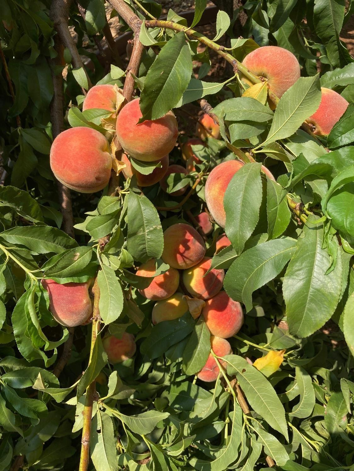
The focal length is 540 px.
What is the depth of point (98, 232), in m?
0.61
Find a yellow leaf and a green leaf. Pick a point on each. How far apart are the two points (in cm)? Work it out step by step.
Yellow leaf: pixel (269, 362), depth ≈ 74.4 cm
Green leaf: pixel (311, 283), depth ≈ 48.9 cm
Gap in the image plane ≈ 13.3 cm
Depth gap = 74.4 − 48.9 = 25.5 cm
Total distance = √(gap in the image plane² + depth gap²) = √(13.3² + 25.5²) = 28.8 cm
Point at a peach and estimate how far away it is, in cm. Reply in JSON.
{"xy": [220, 188], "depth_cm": 62.2}
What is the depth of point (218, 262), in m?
0.59
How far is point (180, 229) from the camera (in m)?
0.78
